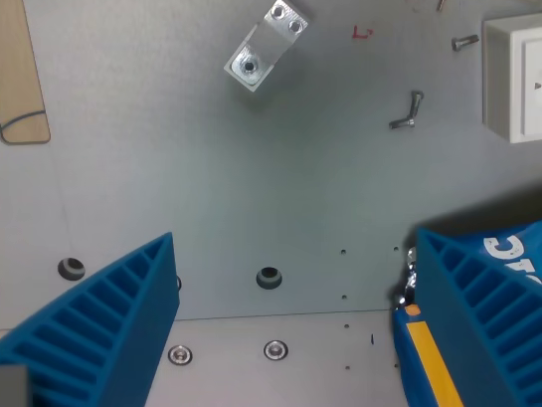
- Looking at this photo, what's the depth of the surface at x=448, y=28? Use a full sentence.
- From the viewpoint of this photo, the surface at x=448, y=28 is 0.321 meters away.
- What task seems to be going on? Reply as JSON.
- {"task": "unclear, perhaps picking up small items from a table", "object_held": null}
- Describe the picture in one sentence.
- A blue two-fingered gripper is open above a grey surface with a small metal block, some screws, a piece of wood, a white box and a blue packet.
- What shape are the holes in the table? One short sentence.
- The holes are round.
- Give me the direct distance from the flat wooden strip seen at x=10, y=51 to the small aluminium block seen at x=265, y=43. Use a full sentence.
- Measured in 3D, the distance from the flat wooden strip seen at x=10, y=51 to the small aluminium block seen at x=265, y=43 is 0.136 meters.
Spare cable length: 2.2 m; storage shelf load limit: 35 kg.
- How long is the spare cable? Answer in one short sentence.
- The spare cable is 2.2 m long.
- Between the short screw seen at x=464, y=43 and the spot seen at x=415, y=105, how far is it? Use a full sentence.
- As the crow flies, the spot seen at x=415, y=105 to the short screw seen at x=464, y=43 is 0.041 meters.
